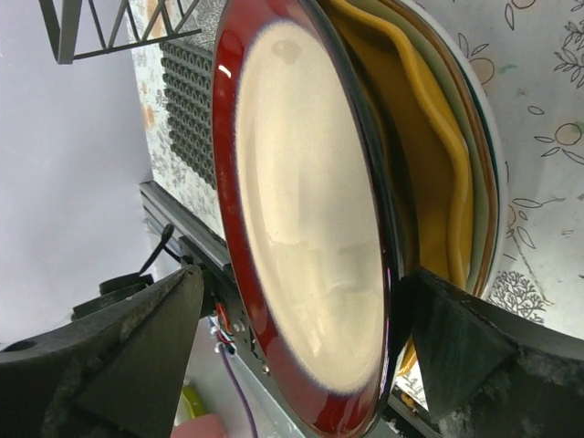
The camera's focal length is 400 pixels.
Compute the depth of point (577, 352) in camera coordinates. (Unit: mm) Around 62 mm.
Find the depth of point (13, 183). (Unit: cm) Around 60.3 cm.
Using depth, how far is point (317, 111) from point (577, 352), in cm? Around 13.7 cm.
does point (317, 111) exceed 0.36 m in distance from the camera No.
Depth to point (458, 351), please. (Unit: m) Around 0.094 m.
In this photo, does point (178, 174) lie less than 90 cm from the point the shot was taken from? Yes.
